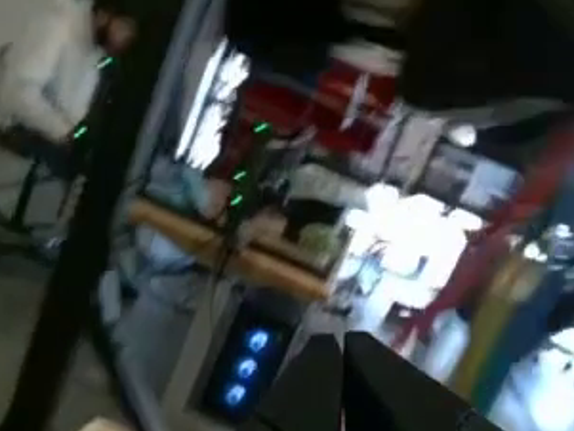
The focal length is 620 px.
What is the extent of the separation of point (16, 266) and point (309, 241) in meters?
1.443

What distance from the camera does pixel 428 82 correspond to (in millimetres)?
184

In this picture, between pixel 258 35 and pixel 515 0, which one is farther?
pixel 258 35

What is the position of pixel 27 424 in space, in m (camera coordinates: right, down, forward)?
(-0.236, 0.190, 0.553)

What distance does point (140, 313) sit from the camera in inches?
97.86

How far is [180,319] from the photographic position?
2544 mm

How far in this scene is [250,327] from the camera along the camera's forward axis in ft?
6.615

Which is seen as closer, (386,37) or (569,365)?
(386,37)

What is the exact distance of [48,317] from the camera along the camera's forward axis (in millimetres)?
517

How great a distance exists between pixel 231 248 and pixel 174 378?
0.732m

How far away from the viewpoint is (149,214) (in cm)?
166.1

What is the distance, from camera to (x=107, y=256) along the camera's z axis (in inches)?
19.28

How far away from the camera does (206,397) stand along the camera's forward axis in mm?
2080

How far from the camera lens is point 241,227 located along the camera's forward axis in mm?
1727

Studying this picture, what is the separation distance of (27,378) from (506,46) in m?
0.511

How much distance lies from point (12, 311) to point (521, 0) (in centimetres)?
245.0

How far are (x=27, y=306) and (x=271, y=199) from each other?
1164 mm

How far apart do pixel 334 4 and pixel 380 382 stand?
14.5 centimetres

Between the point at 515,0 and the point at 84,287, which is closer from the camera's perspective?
the point at 515,0

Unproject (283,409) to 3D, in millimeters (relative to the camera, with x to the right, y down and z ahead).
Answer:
(0, 23, 72)

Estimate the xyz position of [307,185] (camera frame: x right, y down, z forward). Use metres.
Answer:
(0.065, -0.088, 1.877)

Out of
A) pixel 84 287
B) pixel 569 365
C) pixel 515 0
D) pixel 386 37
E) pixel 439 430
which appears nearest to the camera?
pixel 439 430

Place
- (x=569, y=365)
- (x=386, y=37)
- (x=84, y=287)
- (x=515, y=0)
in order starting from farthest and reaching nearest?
1. (x=569, y=365)
2. (x=84, y=287)
3. (x=386, y=37)
4. (x=515, y=0)
